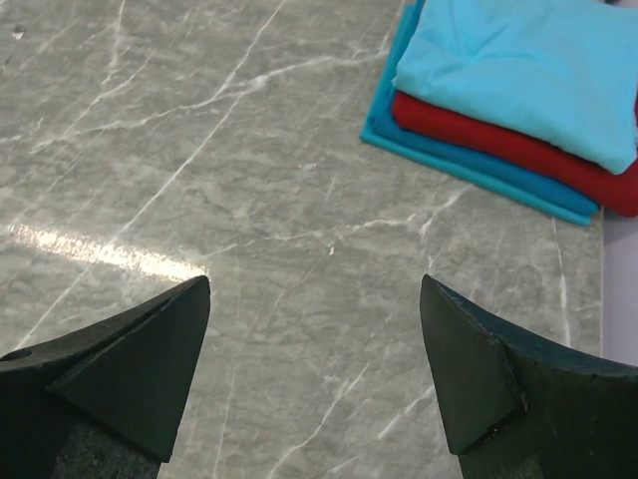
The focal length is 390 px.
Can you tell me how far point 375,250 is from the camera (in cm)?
35.3

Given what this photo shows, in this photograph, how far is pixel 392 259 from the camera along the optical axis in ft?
1.16

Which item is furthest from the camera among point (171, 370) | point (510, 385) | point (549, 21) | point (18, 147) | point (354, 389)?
point (549, 21)

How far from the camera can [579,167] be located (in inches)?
13.24

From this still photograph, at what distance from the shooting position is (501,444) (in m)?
0.08

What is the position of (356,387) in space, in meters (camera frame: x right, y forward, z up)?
(0.024, 0.319, -0.122)

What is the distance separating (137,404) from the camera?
94mm

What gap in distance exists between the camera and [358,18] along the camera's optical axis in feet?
1.39

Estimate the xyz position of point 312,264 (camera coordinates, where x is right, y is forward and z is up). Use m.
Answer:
(-0.012, 0.343, -0.024)

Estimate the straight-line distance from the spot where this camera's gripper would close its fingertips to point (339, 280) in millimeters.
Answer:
194

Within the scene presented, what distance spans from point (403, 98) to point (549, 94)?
0.12m

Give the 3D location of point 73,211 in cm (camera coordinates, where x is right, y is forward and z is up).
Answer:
(-21.6, 33.1, 2.3)

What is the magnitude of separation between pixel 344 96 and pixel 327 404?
0.29 m

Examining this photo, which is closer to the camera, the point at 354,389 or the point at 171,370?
the point at 171,370

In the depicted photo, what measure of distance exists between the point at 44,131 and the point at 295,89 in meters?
0.23

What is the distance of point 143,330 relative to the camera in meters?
0.10

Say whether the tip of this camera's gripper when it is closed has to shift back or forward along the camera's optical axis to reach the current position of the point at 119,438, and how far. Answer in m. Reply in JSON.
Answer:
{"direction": "back", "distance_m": 0.062}

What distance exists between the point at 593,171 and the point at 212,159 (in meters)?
0.34

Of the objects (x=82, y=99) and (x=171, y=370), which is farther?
(x=82, y=99)

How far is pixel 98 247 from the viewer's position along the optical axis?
32.6 cm

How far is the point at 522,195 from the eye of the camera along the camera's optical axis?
37.3cm

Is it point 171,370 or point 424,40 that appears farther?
point 424,40

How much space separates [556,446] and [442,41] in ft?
1.18

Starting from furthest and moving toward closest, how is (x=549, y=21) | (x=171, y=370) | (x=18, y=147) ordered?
(x=549, y=21), (x=18, y=147), (x=171, y=370)

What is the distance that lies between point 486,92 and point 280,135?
0.19m

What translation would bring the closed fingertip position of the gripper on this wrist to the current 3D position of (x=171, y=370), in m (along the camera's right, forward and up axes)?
(-0.040, -0.034, -0.021)

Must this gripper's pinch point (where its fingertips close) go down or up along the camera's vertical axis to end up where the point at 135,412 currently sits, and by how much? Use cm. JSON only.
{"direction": "down", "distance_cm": 2.4}
